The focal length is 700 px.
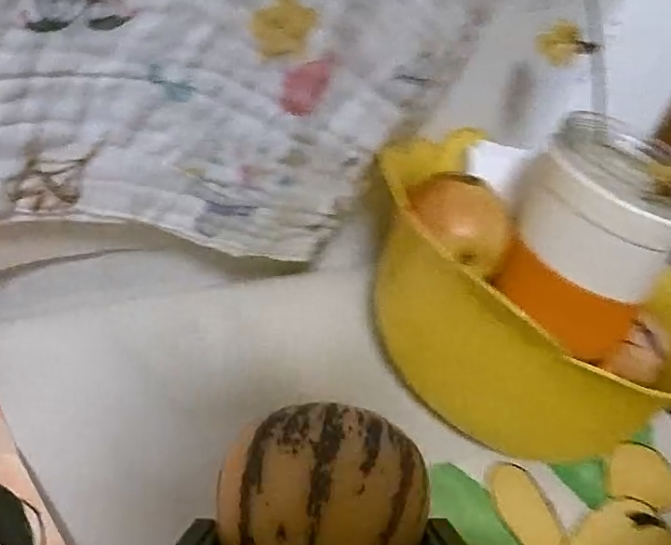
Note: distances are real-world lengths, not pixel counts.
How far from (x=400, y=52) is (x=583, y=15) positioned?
0.651 ft

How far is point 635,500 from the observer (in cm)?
36.3

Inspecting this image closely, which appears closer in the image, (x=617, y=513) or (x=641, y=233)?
(x=641, y=233)

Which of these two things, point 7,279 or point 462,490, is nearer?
point 7,279

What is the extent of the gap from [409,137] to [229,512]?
0.263m

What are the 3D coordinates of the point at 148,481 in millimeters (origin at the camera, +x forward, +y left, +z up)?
(259, 75, -82)

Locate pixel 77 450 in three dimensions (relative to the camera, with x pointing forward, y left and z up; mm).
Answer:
(256, 104, -70)

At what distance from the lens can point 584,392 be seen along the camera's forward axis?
0.284m

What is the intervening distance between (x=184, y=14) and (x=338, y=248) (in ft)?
0.702

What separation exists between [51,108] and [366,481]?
0.560 feet

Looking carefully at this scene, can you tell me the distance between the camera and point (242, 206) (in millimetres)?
296

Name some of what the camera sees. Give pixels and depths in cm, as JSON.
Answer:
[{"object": "striped fruit", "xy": [321, 525], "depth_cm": 12.9}]

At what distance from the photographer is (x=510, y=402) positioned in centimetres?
30.8

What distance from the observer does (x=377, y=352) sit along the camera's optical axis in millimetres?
381

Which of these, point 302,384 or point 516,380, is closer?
point 516,380

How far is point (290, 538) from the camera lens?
0.129m

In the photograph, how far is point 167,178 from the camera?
269 mm

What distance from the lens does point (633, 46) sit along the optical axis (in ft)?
1.425
